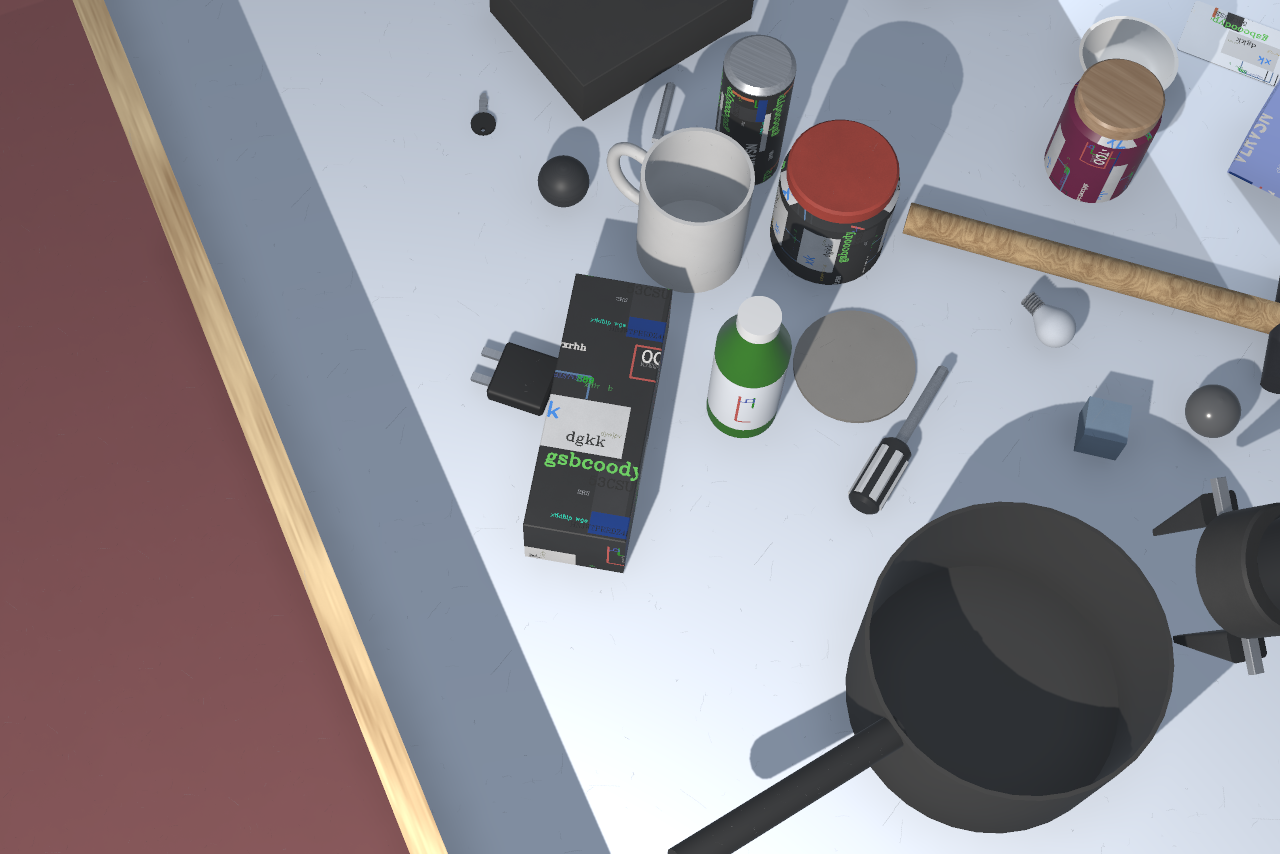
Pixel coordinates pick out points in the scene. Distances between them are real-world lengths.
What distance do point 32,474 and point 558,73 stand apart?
3.421 feet

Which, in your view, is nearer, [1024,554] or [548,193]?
[1024,554]

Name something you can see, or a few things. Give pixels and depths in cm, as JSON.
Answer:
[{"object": "card", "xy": [1232, 43], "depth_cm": 153.9}, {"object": "bottle", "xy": [749, 369], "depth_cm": 128.4}]

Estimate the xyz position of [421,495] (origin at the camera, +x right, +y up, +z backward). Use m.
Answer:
(-0.158, -0.050, -1.357)

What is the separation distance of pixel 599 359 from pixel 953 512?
0.275 m

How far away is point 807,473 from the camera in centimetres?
137.4

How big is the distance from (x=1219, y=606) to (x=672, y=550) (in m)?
0.385

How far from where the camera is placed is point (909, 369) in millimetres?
1406

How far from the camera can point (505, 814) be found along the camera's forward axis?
1.266m

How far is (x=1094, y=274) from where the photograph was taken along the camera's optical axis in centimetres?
142.5

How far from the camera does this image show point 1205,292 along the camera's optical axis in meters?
1.417

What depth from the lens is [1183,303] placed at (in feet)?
4.660

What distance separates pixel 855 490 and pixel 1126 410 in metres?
0.210

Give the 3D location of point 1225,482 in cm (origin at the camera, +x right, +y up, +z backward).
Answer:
(37.5, -3.6, -119.9)

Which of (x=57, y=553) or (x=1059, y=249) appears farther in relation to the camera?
(x=57, y=553)

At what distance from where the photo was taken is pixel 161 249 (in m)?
2.340

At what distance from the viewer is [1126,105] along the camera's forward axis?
138.7 centimetres
